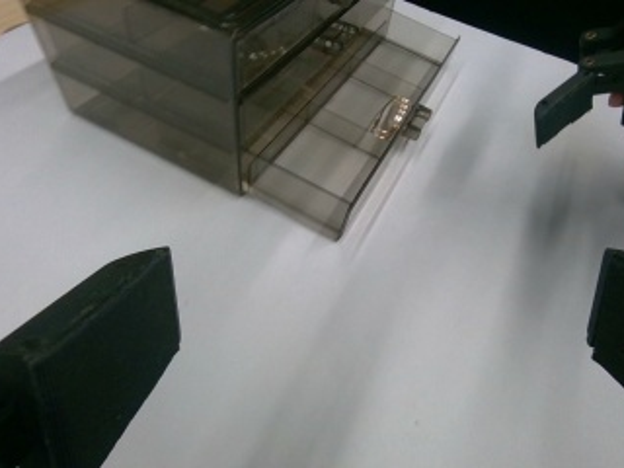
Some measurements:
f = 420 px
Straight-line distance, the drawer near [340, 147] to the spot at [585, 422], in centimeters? 21.8 centimeters
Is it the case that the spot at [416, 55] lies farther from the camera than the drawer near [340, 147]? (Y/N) Y
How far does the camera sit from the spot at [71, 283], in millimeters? 223 millimeters
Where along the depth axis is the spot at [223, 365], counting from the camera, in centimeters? 20.6 centimeters
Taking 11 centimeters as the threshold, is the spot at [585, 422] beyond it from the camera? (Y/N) Y
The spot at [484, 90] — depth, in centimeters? 35.7 centimeters
